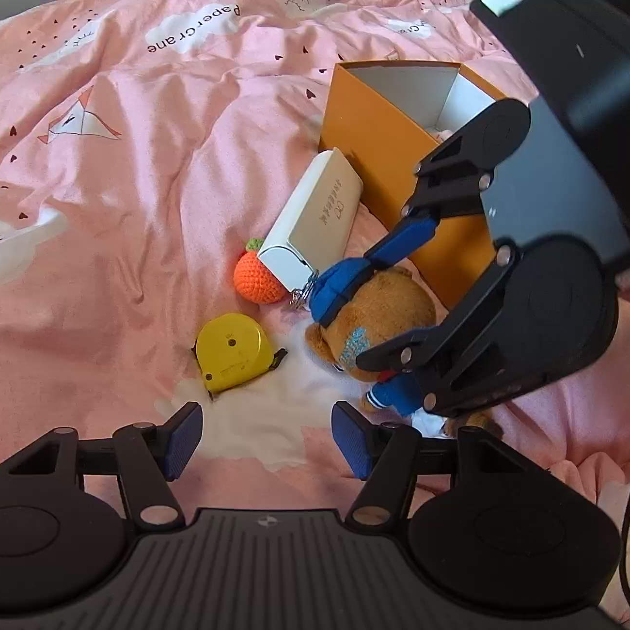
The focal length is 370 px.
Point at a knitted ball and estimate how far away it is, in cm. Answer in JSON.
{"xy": [255, 283], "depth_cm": 24.9}
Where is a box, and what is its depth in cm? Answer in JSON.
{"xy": [387, 110], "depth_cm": 24.1}
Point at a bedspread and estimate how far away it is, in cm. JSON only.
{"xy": [86, 186], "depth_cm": 28.7}
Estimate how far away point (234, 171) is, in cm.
29.9
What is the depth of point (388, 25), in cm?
55.2
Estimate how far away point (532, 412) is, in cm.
20.9
